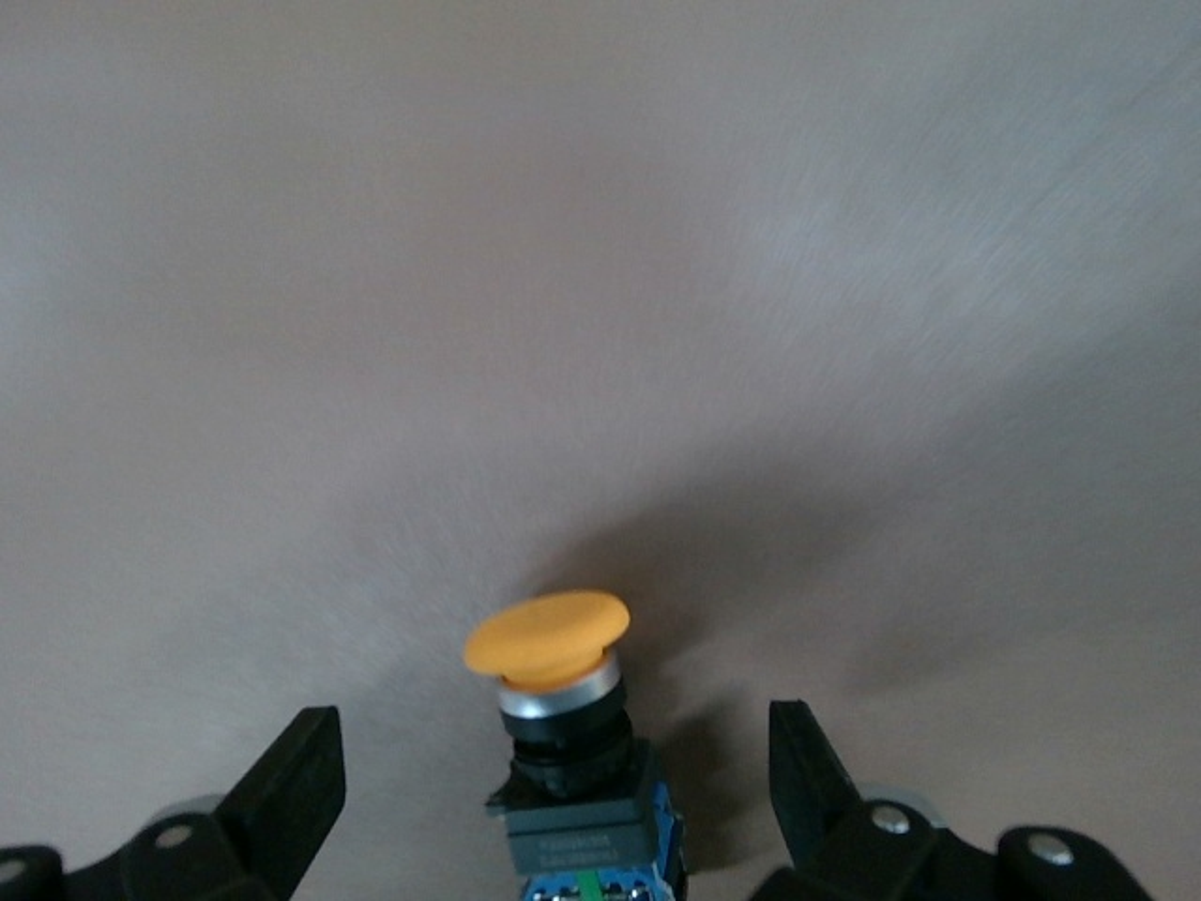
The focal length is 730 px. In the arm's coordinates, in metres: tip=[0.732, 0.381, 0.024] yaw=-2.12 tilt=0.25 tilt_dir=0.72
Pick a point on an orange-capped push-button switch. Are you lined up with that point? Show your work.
Orange-capped push-button switch: at (563, 744)
Going straight down, the gripper lands at: (557, 718)
Offset right in the image ≈ 0.002 m
Offset up in the image ≈ -0.006 m
Image right, in the arm's axes = (cos(yaw), sin(yaw)) = (cos(-2.12), sin(-2.12)) = (-0.522, -0.853)
Image up, in the arm's axes = (-sin(yaw), cos(yaw)) = (0.853, -0.522)
Move = offset right × image right + offset up × image up = 0.002 × (-0.522, -0.853) + (-0.006) × (0.853, -0.522) = (-0.006, 0.001) m
New position = tip + move = (0.732, 0.381) + (-0.006, 0.001) = (0.726, 0.382) m
Length of the move = √((-0.006)² + 0.001²) = 0.006 m
Lined up (within 0.02 m)? 0.006 < 0.02, so yes
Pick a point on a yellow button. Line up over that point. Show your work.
Yellow button: at (547, 637)
Going straight down, the gripper lands at: (557, 718)
Offset right in the image ≈ -0.002 m
Offset up in the image ≈ 0.019 m
Image right, in the arm's axes = (cos(yaw), sin(yaw)) = (cos(-2.12), sin(-2.12)) = (-0.522, -0.853)
Image up, in the arm's axes = (-sin(yaw), cos(yaw)) = (0.853, -0.522)
Move = offset right × image right + offset up × image up = -0.002 × (-0.522, -0.853) + 0.019 × (0.853, -0.522) = (0.017, -0.008) m
New position = tip + move = (0.732, 0.381) + (0.017, -0.008) = (0.749, 0.373) m
Length of the move = √(0.017² + (-0.008)²) = 0.019 m
Already lined up (within 0.02 m)? 0.019 < 0.02, so yes
